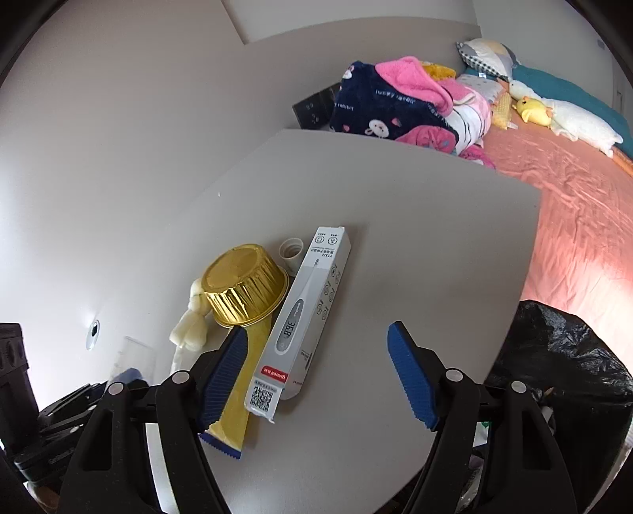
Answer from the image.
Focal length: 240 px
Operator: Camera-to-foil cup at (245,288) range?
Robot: 18.0 centimeters
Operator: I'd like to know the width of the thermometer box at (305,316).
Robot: 3.5 centimeters
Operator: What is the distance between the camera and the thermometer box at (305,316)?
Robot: 17.3 centimeters
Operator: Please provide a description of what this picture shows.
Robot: A robotic or hand-held gripper with blue pads is positioned over a pale tabletop holding several small items, with a bed, a heap of fabric and a black plastic bag visible beyond the table.
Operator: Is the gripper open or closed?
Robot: It is open.
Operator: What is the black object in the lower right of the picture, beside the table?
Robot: It is a black plastic bag that appears to line a waste bin.
